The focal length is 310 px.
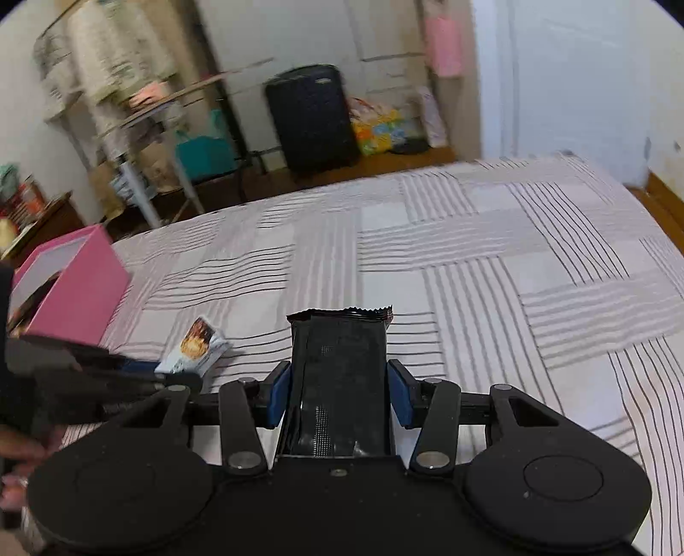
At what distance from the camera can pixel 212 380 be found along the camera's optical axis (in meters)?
0.244

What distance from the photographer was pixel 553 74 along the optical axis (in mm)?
773

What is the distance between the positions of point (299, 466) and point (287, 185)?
1.575 metres

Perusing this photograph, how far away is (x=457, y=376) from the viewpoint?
20.0cm

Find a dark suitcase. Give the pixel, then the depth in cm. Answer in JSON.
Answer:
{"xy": [309, 119], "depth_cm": 130.4}

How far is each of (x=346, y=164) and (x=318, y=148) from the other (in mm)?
171

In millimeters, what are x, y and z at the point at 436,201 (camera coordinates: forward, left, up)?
(355, -118, 113)

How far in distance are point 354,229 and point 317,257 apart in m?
0.056

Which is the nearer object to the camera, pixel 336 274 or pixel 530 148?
pixel 336 274

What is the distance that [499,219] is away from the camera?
30.6 cm

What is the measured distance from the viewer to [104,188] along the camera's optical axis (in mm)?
1360

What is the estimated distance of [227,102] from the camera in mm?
1370

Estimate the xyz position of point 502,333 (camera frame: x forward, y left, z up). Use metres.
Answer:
(0.213, -0.123, -0.028)

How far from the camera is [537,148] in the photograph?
3.335 feet

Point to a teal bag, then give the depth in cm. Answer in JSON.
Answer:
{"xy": [205, 155], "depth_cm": 124.0}

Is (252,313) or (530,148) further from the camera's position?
(530,148)

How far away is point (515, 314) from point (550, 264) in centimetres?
7.7

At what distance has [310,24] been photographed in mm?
1131

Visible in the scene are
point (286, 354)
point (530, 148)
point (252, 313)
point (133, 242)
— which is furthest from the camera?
point (530, 148)
